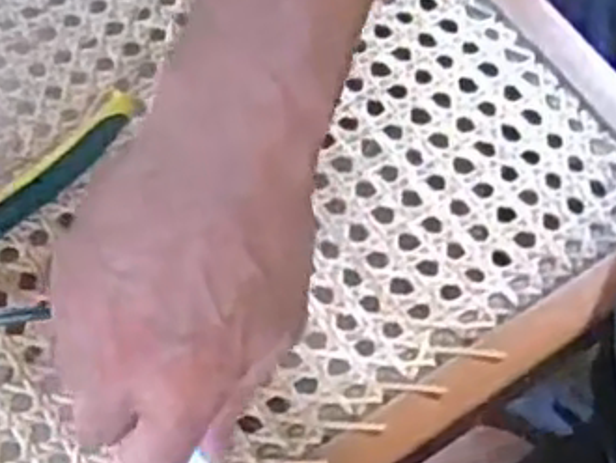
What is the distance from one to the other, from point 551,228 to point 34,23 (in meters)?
0.264

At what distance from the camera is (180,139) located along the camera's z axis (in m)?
0.351

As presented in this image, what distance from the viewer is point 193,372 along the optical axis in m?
0.359

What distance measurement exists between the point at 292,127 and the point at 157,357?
0.088 metres

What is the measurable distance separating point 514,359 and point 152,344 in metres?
0.182

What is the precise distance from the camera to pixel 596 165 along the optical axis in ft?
1.715

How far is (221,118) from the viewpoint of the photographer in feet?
1.141

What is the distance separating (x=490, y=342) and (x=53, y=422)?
19.2cm

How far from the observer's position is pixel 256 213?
0.357m

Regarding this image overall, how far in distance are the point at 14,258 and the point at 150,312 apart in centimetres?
14.0

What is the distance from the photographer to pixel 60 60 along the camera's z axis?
518 mm

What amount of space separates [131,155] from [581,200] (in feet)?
0.792

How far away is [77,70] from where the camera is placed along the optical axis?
1.693 feet

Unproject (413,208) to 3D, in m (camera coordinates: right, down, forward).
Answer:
(0.047, -0.010, 0.504)

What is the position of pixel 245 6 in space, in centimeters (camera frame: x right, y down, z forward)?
(-2.0, -7.0, 34.6)

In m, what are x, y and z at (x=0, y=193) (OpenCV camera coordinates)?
(-0.134, -0.017, 0.465)

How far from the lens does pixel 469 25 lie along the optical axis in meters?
0.549

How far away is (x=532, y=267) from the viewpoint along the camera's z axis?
49.8cm
